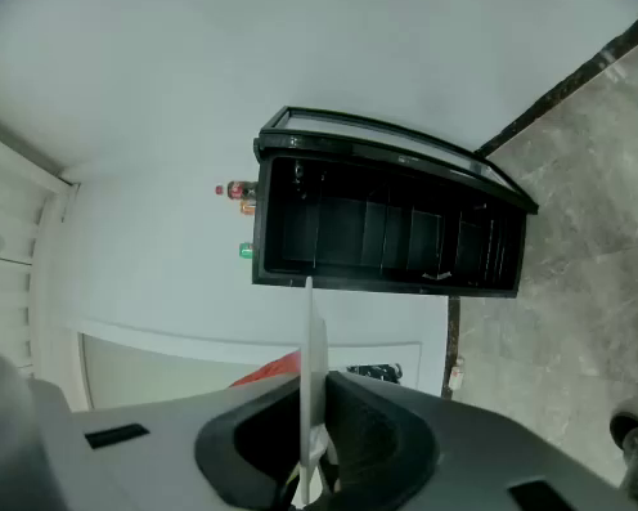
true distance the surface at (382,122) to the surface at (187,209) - 926 millimeters
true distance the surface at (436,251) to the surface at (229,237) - 969 millimeters
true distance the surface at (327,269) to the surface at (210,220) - 587 millimeters
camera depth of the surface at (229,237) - 830 millimeters
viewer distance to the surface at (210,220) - 823 millimeters
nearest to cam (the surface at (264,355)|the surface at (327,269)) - the surface at (327,269)
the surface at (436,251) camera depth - 863 millimeters
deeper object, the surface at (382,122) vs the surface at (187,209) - the surface at (187,209)
